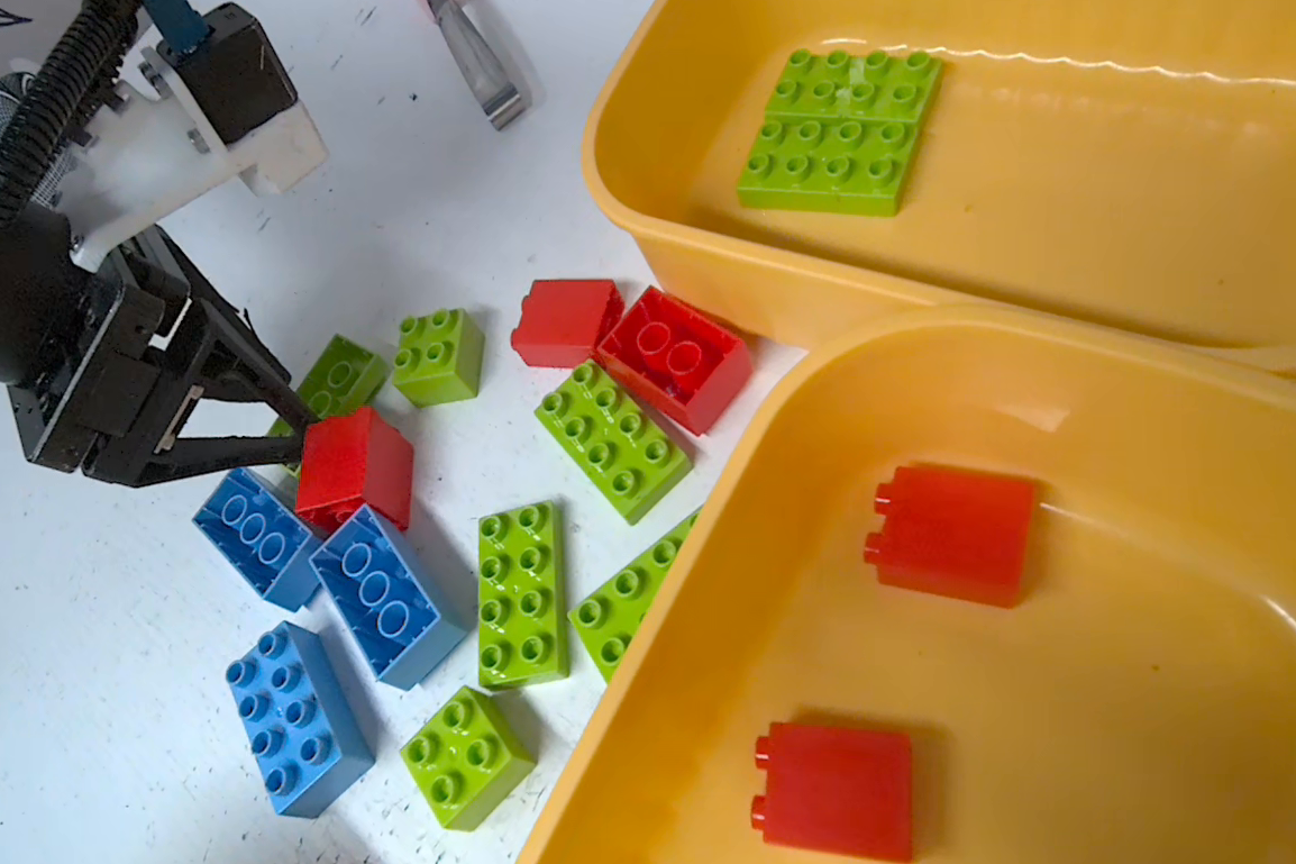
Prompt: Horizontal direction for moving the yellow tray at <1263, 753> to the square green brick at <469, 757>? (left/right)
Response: left

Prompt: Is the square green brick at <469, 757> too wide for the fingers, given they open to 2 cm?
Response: Yep.

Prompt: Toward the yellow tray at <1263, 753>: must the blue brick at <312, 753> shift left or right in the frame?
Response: right

